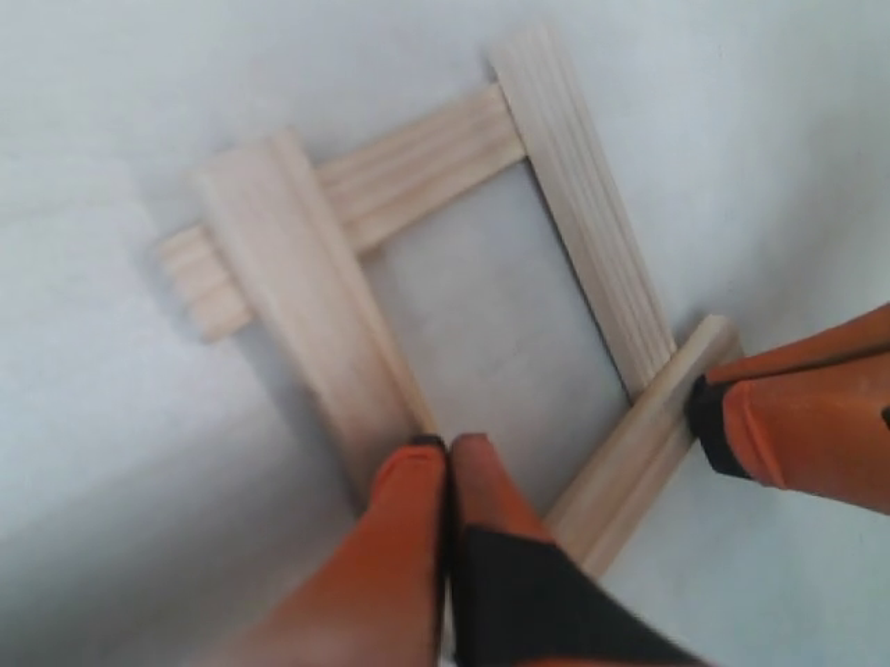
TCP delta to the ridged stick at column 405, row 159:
9 mm to the left / 52 mm up / 31 mm forward
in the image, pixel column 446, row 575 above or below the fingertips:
below
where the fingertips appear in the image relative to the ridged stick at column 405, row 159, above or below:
below
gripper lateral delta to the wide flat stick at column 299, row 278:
25 mm to the left
